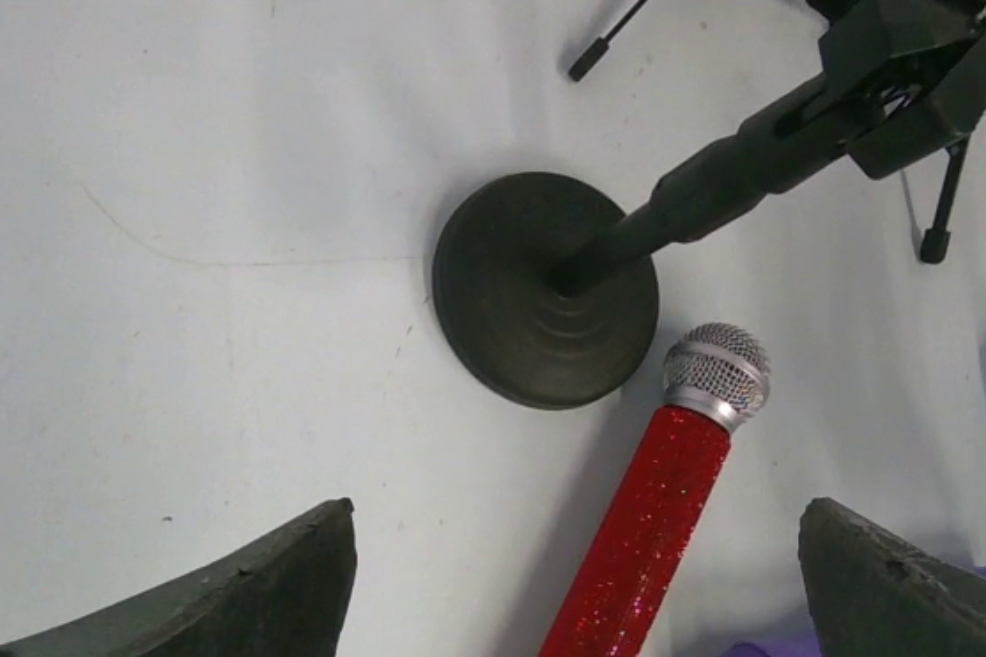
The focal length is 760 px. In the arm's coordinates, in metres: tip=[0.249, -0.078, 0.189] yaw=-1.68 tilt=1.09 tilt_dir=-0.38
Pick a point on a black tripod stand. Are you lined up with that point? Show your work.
Black tripod stand: at (544, 275)
Where the gripper would land, going straight down: (383, 526)
Offset right in the image ≈ 0.062 m
Offset up in the image ≈ 0.109 m
Image right, in the arm's axes = (cos(yaw), sin(yaw)) = (cos(-1.68), sin(-1.68)) = (-0.109, -0.994)
Image up, in the arm's axes = (-sin(yaw), cos(yaw)) = (0.994, -0.109)
Move = offset right × image right + offset up × image up = 0.062 × (-0.109, -0.994) + 0.109 × (0.994, -0.109) = (0.102, -0.074) m
Goal = tip + move = (0.249, -0.078) + (0.102, -0.074) = (0.351, -0.152) m
Length of the move = √(0.102² + (-0.074)²) = 0.126 m
Lined up (within 0.02 m)? 0.126 ≥ 0.02, so no
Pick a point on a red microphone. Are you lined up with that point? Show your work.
Red microphone: at (717, 367)
Where the gripper would land, going straight down: (383, 526)
Offset right in the image ≈ 0.136 m
Offset up in the image ≈ 0.069 m
Image right, in the arm's axes = (cos(yaw), sin(yaw)) = (cos(-1.68), sin(-1.68)) = (-0.109, -0.994)
Image up, in the arm's axes = (-sin(yaw), cos(yaw)) = (0.994, -0.109)
Move = offset right × image right + offset up × image up = 0.136 × (-0.109, -0.994) + 0.069 × (0.994, -0.109) = (0.054, -0.143) m
Goal = tip + move = (0.249, -0.078) + (0.054, -0.143) = (0.303, -0.221) m
Length of the move = √(0.054² + (-0.143)²) = 0.153 m
Lined up (within 0.02 m)? 0.153 ≥ 0.02, so no
